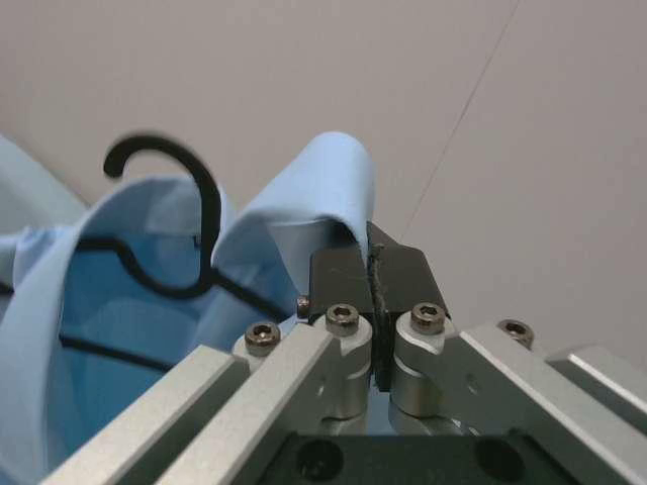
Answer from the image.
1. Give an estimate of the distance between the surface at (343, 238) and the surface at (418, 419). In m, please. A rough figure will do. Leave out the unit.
0.08
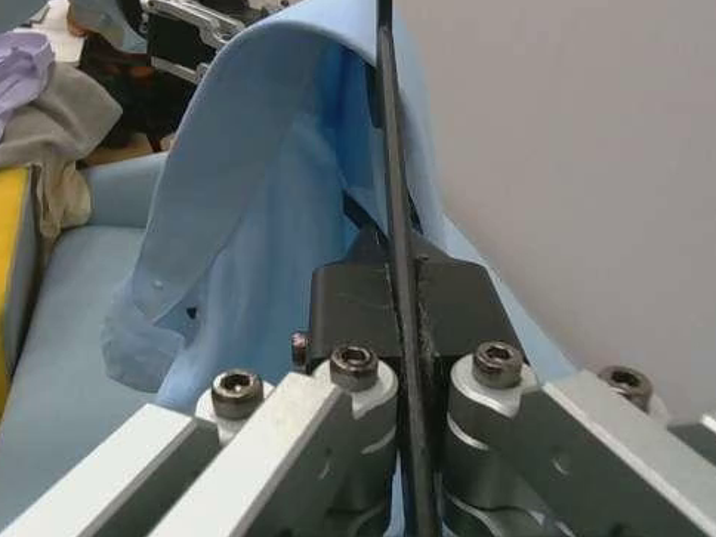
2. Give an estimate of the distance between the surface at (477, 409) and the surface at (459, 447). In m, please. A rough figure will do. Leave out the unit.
0.01
